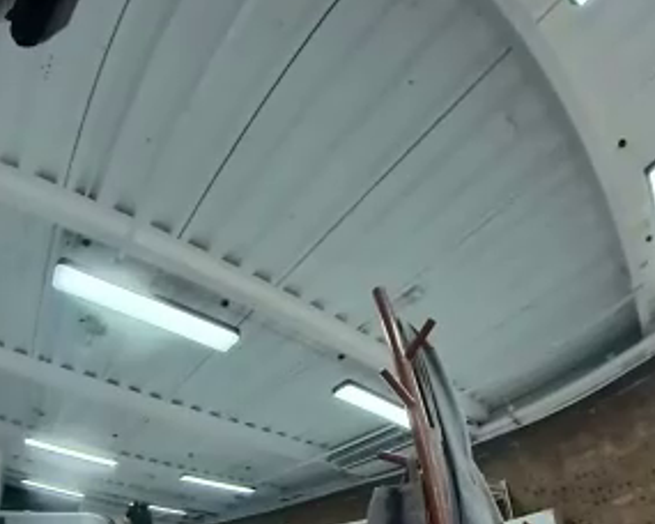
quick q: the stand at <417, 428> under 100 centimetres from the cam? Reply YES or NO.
YES

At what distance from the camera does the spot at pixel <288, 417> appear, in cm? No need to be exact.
I'd estimate 357 centimetres.

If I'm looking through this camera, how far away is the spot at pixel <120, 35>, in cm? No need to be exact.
126 centimetres, roughly.

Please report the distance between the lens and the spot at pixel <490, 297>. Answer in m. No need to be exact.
2.71 metres.

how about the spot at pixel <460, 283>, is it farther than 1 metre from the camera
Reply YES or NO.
YES

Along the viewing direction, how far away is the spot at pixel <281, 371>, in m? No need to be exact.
Estimated at 2.97 metres.

